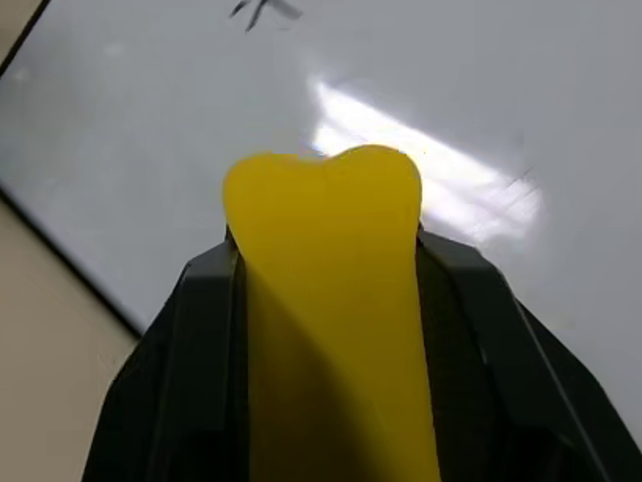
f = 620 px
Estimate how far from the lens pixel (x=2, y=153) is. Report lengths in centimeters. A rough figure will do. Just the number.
25
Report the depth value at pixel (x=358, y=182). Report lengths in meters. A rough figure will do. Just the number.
0.10
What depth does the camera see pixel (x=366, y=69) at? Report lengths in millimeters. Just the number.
183
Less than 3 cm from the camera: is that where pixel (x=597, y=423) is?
No
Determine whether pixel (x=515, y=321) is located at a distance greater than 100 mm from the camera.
No
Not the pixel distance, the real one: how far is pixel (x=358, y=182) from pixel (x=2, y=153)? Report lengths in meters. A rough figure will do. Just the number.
0.21
